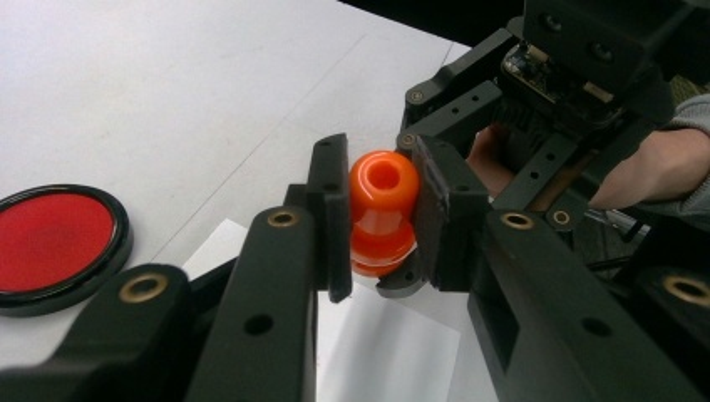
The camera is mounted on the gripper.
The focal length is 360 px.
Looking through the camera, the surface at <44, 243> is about 17.1 centimeters away.
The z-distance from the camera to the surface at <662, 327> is 5.5 centimeters.
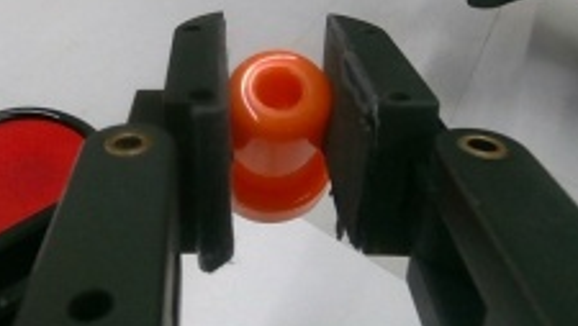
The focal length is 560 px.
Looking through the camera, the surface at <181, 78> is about 8.5 centimeters away.
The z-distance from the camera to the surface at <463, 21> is 36.4 centimeters.
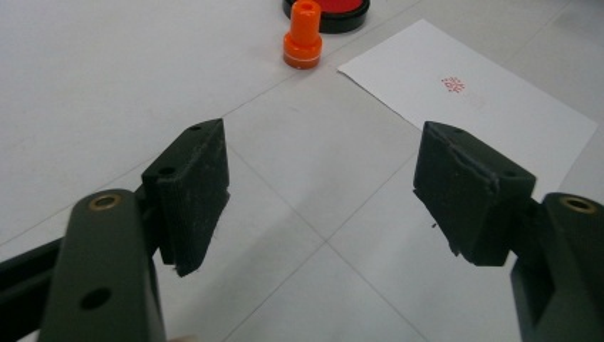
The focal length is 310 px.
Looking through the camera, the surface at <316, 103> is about 19.1 centimeters away.
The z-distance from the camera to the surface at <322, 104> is 19.1 centimeters.
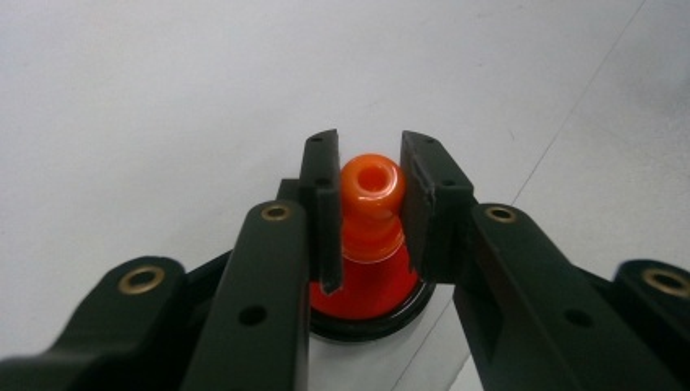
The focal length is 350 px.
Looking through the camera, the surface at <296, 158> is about 16.6 centimeters away.
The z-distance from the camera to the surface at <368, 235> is 10.4 centimeters.
